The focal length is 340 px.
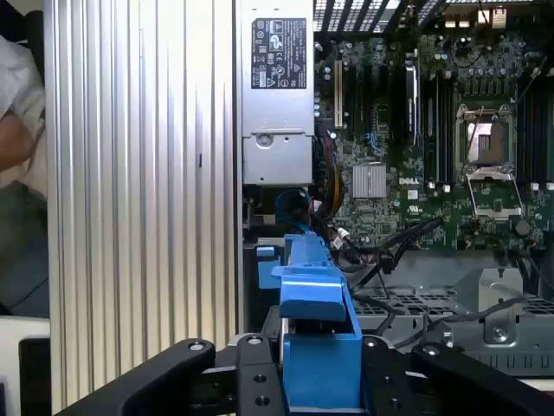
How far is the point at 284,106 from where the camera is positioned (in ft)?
1.00

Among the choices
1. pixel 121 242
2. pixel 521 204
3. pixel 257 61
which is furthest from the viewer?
pixel 121 242

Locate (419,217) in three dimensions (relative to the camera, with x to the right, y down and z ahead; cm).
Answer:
(18.9, 0.8, 45.4)

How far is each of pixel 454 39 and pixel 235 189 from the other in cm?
35.6

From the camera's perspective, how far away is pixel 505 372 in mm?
376

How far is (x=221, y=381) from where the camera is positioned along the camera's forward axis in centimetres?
10.4

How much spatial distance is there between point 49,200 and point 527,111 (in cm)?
65.8

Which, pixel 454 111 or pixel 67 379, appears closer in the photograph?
pixel 454 111

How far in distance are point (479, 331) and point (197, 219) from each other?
1.214 ft

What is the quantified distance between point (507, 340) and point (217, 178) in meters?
0.40

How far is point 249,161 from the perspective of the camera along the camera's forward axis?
0.31 meters

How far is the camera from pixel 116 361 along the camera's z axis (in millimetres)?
476

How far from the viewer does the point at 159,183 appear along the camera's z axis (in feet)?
1.55

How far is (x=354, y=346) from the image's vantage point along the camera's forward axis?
104 mm

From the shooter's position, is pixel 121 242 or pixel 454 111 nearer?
pixel 454 111

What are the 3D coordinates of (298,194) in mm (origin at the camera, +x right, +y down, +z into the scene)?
(23, -19, 381)

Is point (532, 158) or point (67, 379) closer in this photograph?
point (532, 158)

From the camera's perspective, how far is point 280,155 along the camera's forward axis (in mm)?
309

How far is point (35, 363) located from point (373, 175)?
67.9cm

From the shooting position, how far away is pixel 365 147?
449 mm

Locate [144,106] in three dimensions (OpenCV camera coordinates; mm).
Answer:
(-185, -146, 471)

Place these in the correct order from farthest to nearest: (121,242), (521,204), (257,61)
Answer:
(121,242) → (521,204) → (257,61)

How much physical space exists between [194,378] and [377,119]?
41.5 centimetres
